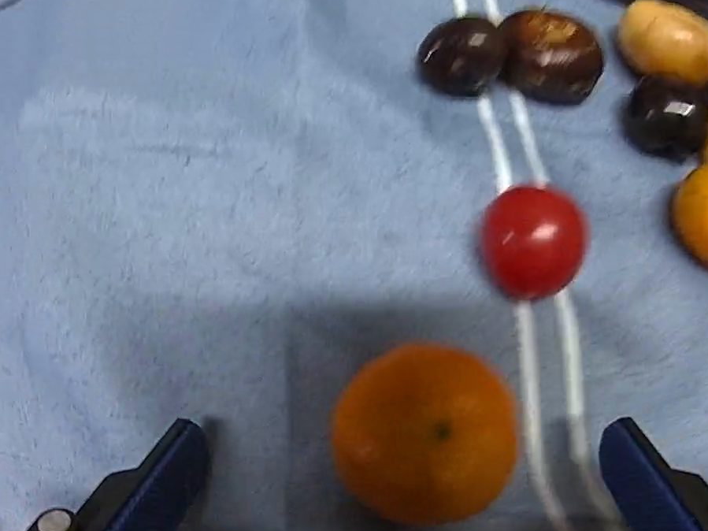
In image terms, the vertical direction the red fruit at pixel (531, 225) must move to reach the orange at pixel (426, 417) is down.
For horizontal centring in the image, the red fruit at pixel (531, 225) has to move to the left.
